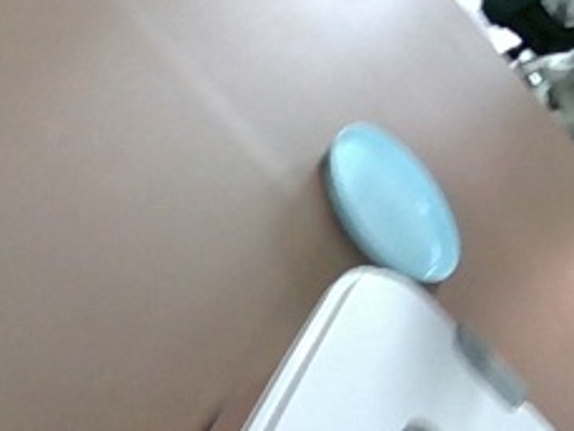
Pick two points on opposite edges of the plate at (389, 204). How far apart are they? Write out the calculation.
Actual span: about 18.3 cm
Edge pixels: (338, 133), (443, 280)
Span in the image = sqrt((443 - 338)^2 + (280 - 133)^2) = 181 px
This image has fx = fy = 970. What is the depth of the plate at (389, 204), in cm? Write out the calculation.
Distance from the camera = focal length * actual span / span in the image = 970 * 18.3 / 181 = 98.1 cm
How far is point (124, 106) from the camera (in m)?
0.801
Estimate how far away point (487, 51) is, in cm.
155.5
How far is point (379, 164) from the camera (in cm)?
101.7
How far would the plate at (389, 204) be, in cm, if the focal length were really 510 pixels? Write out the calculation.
Distance from the camera = focal length * actual span / span in the image = 510 * 18.3 / 181 = 51.6 cm
